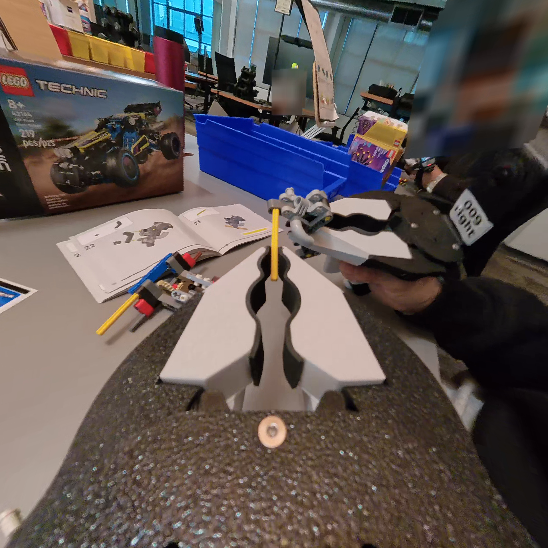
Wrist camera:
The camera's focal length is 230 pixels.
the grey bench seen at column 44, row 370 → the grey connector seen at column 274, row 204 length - 0.189 m.
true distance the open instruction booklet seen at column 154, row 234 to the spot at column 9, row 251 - 0.125 m.
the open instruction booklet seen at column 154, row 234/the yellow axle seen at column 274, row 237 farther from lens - The open instruction booklet.
